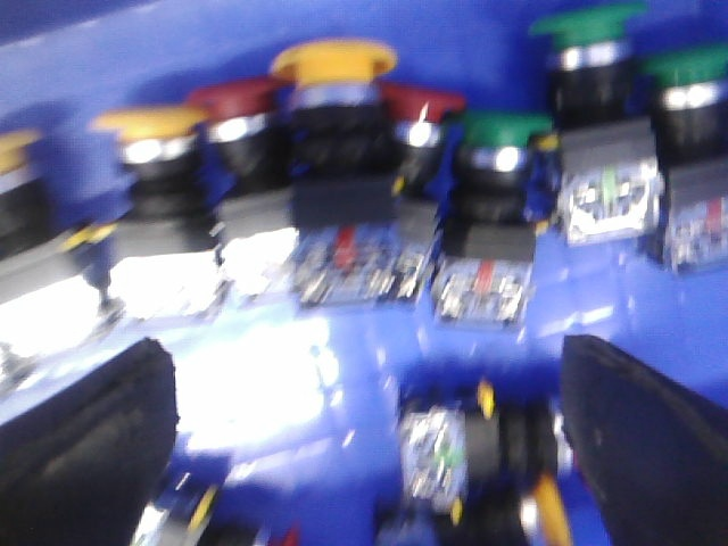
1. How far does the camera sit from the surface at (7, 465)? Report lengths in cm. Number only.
5.9
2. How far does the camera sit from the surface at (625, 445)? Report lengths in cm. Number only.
7.9
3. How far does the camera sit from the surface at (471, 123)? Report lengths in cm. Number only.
19.1
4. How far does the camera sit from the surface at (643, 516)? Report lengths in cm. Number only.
7.6
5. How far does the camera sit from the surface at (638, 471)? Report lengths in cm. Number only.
7.6
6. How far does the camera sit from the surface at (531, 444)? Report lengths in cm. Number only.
21.6
